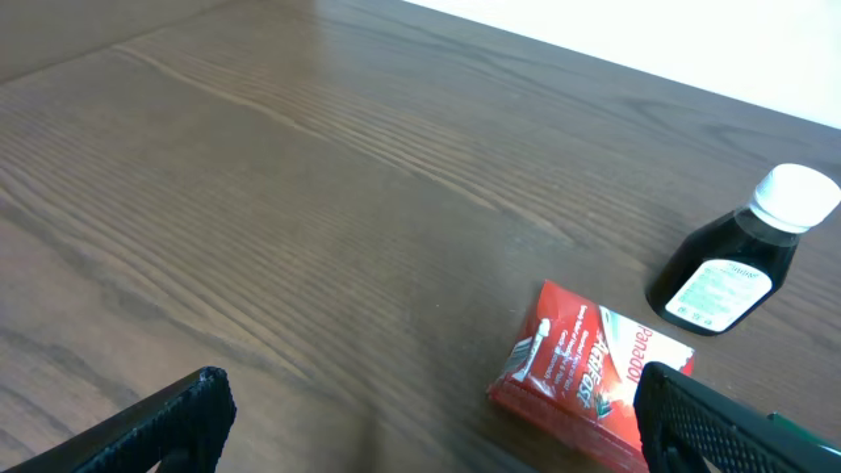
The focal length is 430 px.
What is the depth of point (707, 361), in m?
0.257
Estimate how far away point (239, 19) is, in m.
0.533
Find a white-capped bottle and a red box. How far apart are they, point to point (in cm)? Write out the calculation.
White-capped bottle: at (726, 270), depth: about 23.2 cm
Red box: at (582, 352), depth: about 21.5 cm
Difference in the image plane: about 9.4 cm
Depth difference = 23.2 - 21.5 = 1.7 cm
Straight-line distance = sqrt(difference in the image plane^2 + depth difference^2) = sqrt(9.4^2 + 1.7^2) = 9.6 cm
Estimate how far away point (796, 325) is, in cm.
28.2
